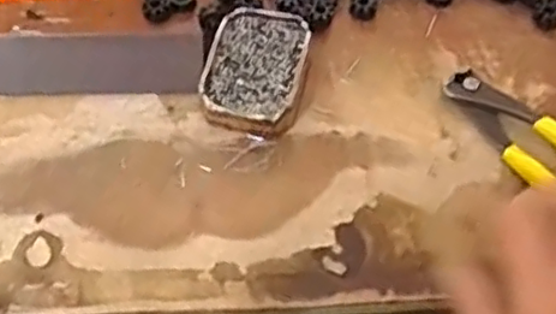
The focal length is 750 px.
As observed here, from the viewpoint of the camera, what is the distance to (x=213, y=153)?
462 millimetres

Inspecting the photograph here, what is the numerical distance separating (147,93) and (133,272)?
12.7cm

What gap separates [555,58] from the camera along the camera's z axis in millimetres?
508

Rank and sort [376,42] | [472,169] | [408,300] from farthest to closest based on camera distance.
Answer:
[376,42]
[472,169]
[408,300]

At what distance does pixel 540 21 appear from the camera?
0.518 m

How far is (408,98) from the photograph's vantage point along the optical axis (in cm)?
48.9

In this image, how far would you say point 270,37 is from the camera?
0.493 metres

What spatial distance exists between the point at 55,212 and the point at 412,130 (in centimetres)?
22.3

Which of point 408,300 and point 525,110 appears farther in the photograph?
point 525,110

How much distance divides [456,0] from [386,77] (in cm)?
8.8

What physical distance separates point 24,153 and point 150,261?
111 millimetres

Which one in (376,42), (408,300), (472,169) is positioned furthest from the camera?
(376,42)

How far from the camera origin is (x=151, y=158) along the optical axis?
45.8 cm

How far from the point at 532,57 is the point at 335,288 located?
0.215m

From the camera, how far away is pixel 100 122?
0.472 metres

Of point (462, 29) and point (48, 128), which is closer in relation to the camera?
point (48, 128)

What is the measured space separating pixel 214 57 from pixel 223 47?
0.014 metres

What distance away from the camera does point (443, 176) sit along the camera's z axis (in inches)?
18.00

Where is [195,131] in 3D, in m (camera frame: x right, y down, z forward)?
(-0.052, -0.016, 0.470)

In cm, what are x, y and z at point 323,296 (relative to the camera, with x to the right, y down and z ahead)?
(2.5, 7.6, 41.5)

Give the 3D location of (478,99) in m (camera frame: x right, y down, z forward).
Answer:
(0.127, -0.037, 0.484)

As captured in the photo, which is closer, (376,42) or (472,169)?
(472,169)

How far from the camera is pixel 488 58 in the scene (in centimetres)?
50.6
